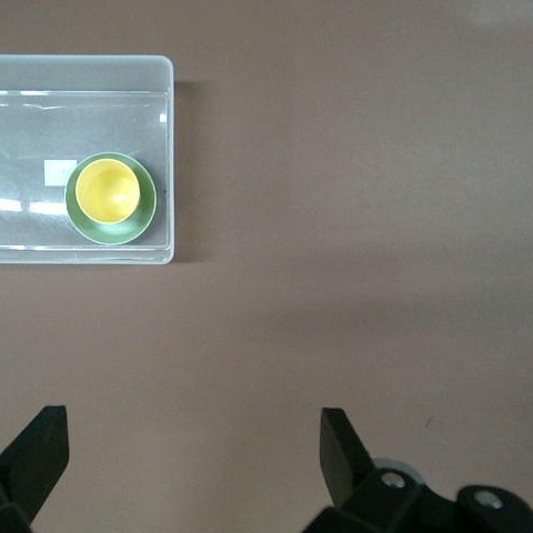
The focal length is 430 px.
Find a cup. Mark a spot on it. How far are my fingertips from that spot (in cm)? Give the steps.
Where the fingertips would meet: at (194, 433), depth: about 16.4 cm
Cup: at (108, 189), depth: about 55.6 cm
Forward = object depth - fingertip depth = 55.6 - 16.4 = 39.2 cm
Right of the fingertips: about -13.6 cm
Down from the fingertips: about -16.8 cm
Total distance = sqrt(forward^2 + right^2 + down^2) = sqrt(39.2^2 + (-13.6)^2 + (-16.8)^2) = 44.8 cm
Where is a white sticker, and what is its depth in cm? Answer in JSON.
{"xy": [58, 169], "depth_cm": 59.7}
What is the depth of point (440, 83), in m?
0.600
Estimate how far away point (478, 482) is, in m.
0.669
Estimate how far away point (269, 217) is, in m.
0.612
